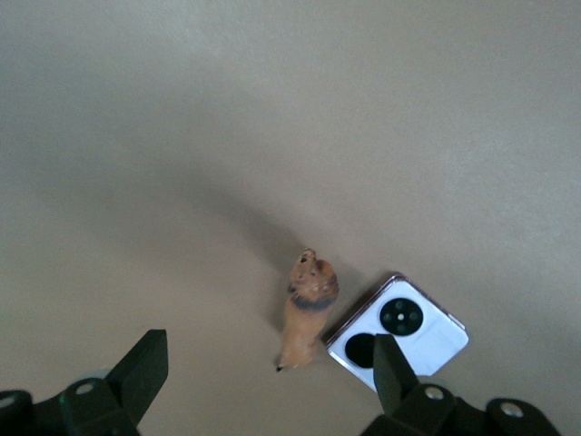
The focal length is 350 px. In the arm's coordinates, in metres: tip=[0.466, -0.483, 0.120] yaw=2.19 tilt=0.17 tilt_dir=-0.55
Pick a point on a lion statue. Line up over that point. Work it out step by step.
Lion statue: at (310, 313)
Spot straight below the gripper: (291, 304)
Gap right in the picture ≈ 0.012 m
Gap up in the picture ≈ -0.006 m
Picture right, in the arm's axes = (cos(yaw), sin(yaw)) = (cos(2.19), sin(2.19)) = (-0.580, 0.814)
Picture up, in the arm's axes = (-sin(yaw), cos(yaw)) = (-0.814, -0.580)
Move = gap right · picture right + gap up · picture up = 0.012 · (-0.580, 0.814) + (-0.006) · (-0.814, -0.580) = (-0.002, 0.013) m
Goal = tip + move = (0.466, -0.483) + (-0.002, 0.013) = (0.464, -0.470) m
Distance to move = √((-0.002)² + 0.013²) = 0.013 m
Lined up before the move (within 0.02 m)? 0.013 < 0.02, so yes
